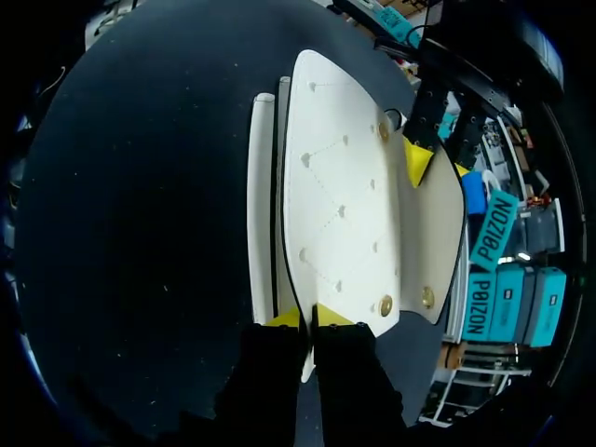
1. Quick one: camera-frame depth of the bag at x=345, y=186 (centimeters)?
12.4 centimeters or so.
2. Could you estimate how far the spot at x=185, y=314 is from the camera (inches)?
Around 3.6 inches.
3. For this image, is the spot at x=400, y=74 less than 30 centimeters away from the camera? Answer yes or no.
no
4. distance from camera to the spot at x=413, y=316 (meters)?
That's 0.254 meters.
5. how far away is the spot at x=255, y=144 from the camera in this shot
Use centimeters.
Roughly 13.0 centimeters from the viewpoint.
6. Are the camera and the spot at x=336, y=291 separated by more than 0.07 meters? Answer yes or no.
yes
